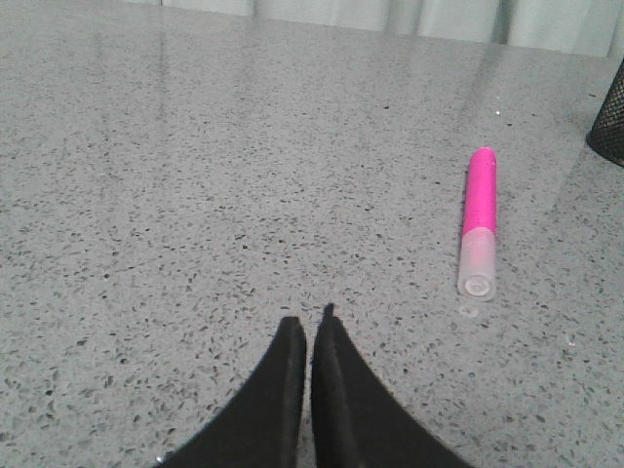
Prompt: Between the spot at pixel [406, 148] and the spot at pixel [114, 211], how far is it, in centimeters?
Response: Around 18.7 cm.

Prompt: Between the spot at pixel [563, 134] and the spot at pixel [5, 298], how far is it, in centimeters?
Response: Around 37.7 cm.

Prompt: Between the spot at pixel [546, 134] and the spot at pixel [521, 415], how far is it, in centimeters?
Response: Around 27.0 cm.

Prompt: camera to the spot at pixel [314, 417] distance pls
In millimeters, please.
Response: Around 106 mm.

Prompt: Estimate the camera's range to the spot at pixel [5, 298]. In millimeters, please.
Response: Around 178 mm.

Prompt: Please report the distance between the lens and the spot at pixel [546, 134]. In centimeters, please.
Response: Around 37.3 cm.

